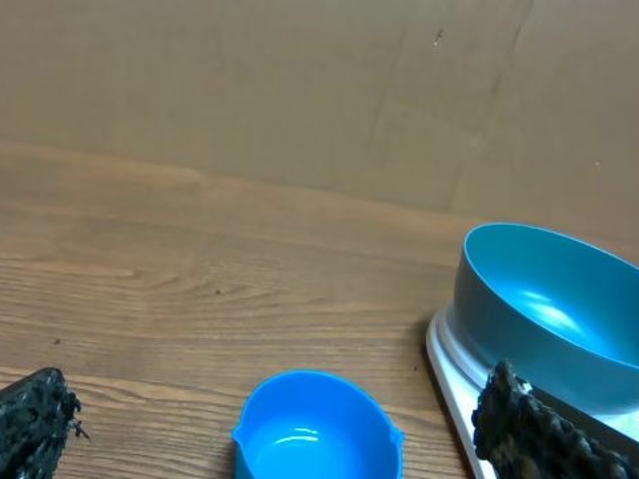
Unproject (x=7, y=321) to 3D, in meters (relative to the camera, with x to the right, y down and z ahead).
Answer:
(-0.224, 0.059, 0.290)

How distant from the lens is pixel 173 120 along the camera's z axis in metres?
0.554

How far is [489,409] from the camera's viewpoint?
0.101 meters

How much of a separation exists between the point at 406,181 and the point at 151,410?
0.480 m

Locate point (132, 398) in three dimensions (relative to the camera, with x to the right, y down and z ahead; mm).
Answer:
(-119, 101, 265)

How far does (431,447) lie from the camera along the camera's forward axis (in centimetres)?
29.3

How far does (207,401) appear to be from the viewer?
0.912 feet

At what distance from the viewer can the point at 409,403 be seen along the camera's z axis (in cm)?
32.1

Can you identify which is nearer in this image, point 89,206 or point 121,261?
point 121,261

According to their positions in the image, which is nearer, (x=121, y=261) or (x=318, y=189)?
(x=121, y=261)

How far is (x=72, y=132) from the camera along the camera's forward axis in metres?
0.545

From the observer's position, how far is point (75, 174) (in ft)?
1.619

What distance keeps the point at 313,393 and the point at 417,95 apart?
0.443 m

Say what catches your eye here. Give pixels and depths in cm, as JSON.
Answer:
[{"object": "brown cardboard wall", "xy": [254, 80], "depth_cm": 54.3}]

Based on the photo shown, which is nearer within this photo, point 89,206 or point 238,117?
point 89,206

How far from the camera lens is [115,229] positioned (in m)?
0.419

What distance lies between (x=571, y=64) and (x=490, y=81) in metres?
0.104

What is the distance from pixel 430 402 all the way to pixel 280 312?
13.8 centimetres
